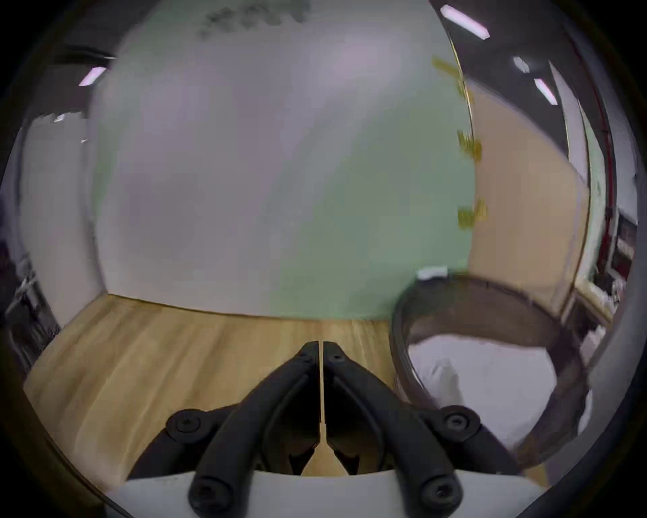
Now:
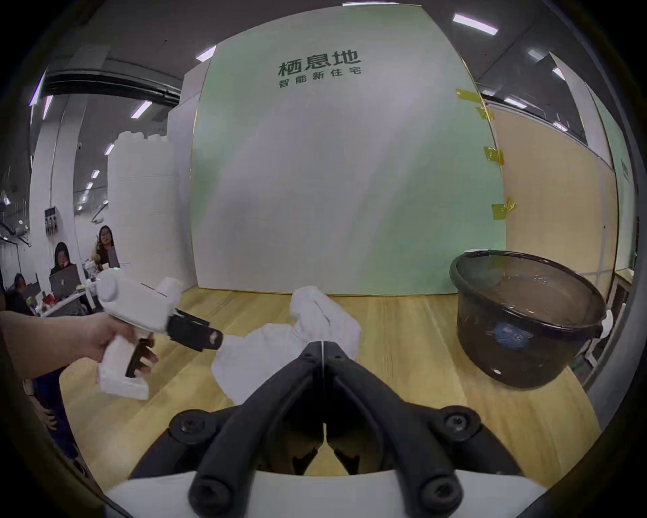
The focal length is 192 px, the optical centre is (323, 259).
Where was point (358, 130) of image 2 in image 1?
[288, 95]
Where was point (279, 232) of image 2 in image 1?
[176, 232]
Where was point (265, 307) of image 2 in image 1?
[165, 327]
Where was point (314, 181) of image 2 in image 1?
[219, 165]
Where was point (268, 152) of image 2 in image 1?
[172, 126]
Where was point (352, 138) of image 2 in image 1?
[277, 105]
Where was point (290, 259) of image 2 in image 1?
[190, 267]
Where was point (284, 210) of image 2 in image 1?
[181, 203]
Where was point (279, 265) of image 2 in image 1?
[179, 274]
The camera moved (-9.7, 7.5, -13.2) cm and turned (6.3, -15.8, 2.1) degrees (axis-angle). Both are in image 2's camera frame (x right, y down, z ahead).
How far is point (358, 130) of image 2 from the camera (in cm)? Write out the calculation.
In image 1: (288, 95)
Lens distortion: too large to triangulate
Depth by eye ≈ 47.5 cm
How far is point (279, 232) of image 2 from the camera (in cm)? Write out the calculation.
In image 1: (176, 232)
Lens distortion: too large to triangulate
Depth by eye ≈ 57.7 cm
